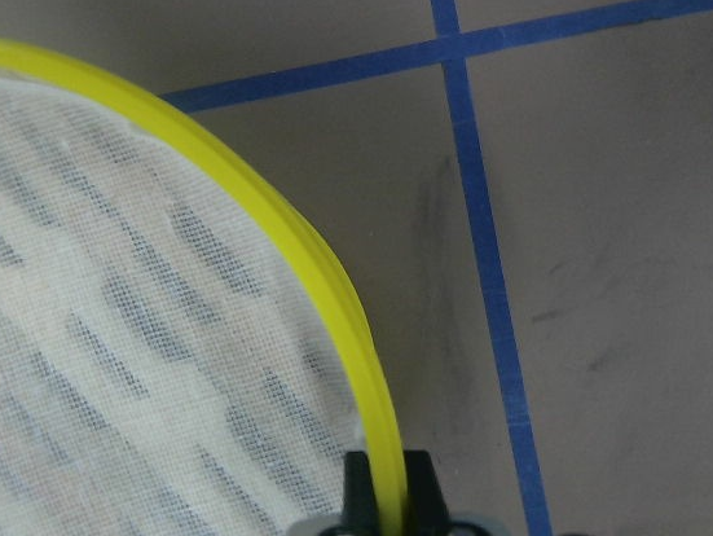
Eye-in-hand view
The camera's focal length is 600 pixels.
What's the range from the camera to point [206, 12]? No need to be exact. 0.25 meters
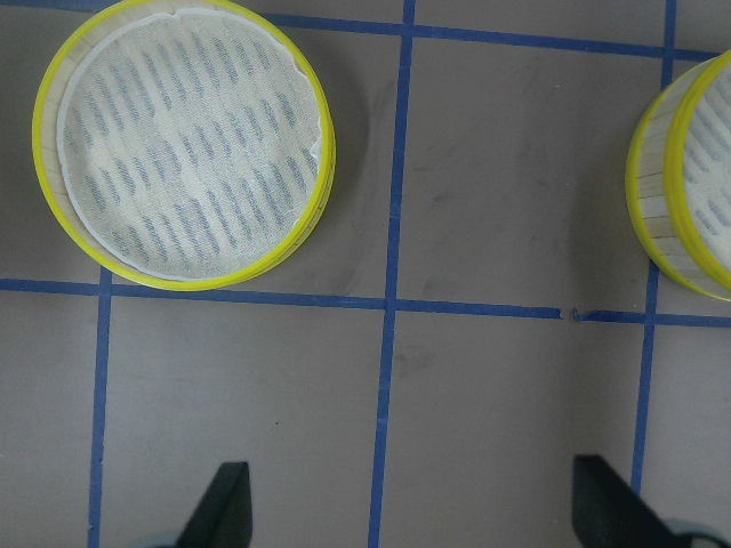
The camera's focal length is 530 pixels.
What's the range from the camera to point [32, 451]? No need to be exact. 0.45 meters
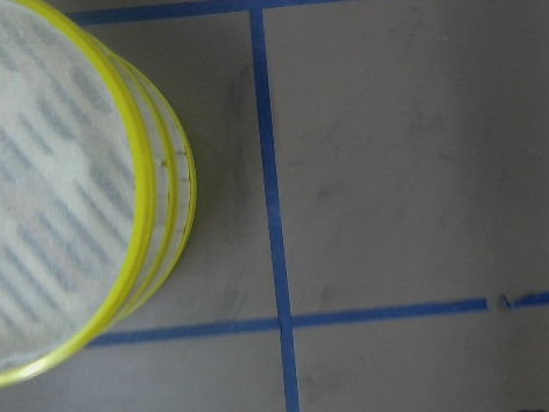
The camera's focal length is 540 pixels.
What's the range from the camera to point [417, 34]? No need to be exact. 0.39 meters
